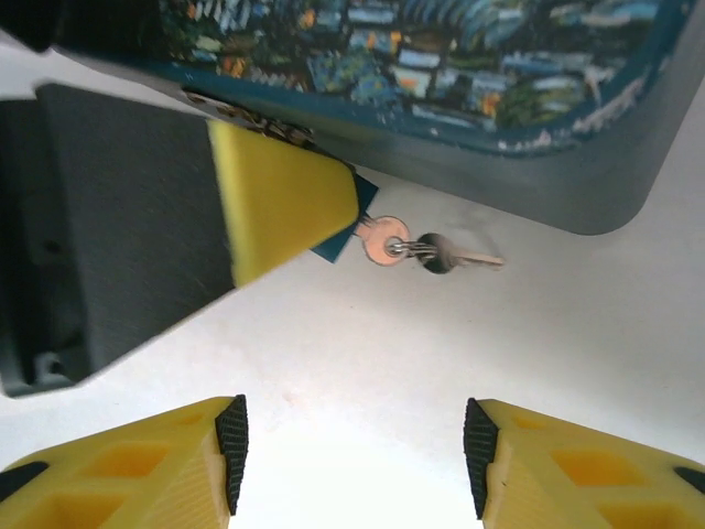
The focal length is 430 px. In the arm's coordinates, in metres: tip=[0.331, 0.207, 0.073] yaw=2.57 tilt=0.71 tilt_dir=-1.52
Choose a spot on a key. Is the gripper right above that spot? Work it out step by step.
Key: pixel (382, 234)
Going straight down, the gripper lands at: (434, 378)
Gap right in the image ≈ -0.019 m
Gap up in the image ≈ 0.051 m
Image right, in the arm's axes = (cos(yaw), sin(yaw)) = (cos(2.57), sin(2.57)) = (-0.841, 0.541)
Image up, in the arm's axes = (-sin(yaw), cos(yaw)) = (-0.541, -0.841)
Move = gap right × image right + gap up × image up = -0.019 × (-0.841, 0.541) + 0.051 × (-0.541, -0.841) = (-0.012, -0.053) m
Goal = tip + move = (0.331, 0.207) + (-0.012, -0.053) = (0.319, 0.154) m
Length of the move = √((-0.012)² + (-0.053)²) = 0.054 m
Lined up (within 0.02 m)? 0.054 ≥ 0.02, so no
